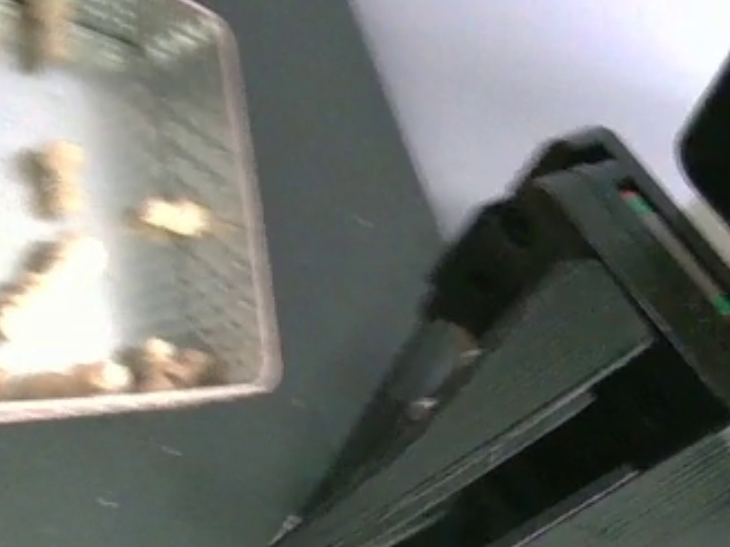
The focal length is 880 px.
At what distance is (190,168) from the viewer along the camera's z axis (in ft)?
1.340

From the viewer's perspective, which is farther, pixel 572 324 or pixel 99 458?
pixel 99 458

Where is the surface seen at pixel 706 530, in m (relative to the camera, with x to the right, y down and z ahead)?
(0.050, 0.038, 0.130)

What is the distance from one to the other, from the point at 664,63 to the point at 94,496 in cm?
49.6

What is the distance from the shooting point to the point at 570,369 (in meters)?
0.140

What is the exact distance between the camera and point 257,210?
1.599 feet

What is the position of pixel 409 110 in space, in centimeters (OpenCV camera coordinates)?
(3.3, -12.8, 71.7)

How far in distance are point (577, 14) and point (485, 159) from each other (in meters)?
0.126

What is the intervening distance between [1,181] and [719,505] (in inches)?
11.19

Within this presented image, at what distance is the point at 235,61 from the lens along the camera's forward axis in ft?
1.637

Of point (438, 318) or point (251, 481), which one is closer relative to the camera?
point (438, 318)

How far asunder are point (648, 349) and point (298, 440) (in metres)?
0.346

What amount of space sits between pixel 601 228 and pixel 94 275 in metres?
0.257

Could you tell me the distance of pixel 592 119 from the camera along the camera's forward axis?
0.675m

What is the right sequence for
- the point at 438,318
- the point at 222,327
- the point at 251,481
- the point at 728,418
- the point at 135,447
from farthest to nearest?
1. the point at 251,481
2. the point at 222,327
3. the point at 135,447
4. the point at 438,318
5. the point at 728,418

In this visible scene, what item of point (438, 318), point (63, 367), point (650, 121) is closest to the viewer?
point (438, 318)

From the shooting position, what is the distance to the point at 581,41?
25.77 inches

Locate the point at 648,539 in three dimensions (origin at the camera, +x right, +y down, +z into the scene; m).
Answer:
(0.041, 0.039, 0.129)

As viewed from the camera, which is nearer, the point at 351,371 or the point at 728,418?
the point at 728,418

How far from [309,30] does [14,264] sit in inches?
12.48

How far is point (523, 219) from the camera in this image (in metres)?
0.166

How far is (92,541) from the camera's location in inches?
13.10

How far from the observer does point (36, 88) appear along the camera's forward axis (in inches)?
13.99
